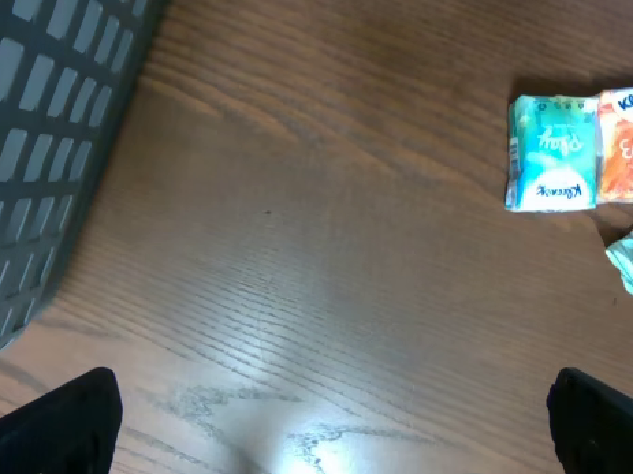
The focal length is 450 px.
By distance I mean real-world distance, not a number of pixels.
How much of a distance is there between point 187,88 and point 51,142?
11.4cm

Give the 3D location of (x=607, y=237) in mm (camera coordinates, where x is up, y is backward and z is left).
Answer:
(0, -312, -210)

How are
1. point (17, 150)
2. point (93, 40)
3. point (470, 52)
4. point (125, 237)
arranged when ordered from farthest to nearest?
point (125, 237) > point (470, 52) > point (93, 40) > point (17, 150)

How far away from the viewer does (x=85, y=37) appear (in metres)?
0.229

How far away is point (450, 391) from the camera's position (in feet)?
1.080

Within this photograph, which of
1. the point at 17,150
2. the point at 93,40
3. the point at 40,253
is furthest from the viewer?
the point at 40,253

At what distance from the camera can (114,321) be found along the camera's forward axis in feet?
1.124

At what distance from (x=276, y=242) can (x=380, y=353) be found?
0.371 feet

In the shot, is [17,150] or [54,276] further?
[54,276]

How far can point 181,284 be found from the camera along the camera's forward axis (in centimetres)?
33.6

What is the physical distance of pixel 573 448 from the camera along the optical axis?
0.084 m

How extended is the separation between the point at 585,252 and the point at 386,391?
17.8 cm

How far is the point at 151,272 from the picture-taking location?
33.7 centimetres

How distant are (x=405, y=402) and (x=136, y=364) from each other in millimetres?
208

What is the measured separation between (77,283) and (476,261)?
11.80 inches

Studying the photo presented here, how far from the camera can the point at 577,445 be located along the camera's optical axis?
0.272 ft

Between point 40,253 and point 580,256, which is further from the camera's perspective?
point 580,256

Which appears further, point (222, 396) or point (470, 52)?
point (222, 396)

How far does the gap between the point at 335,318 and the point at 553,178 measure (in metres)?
0.177

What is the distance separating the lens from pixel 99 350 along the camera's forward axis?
1.133 ft

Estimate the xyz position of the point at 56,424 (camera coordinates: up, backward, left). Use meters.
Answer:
(-0.032, -0.076, 0.044)

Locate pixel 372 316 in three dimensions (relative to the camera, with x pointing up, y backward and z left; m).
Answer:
(-0.059, -0.328, -0.042)

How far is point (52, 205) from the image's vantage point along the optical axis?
10.58 inches
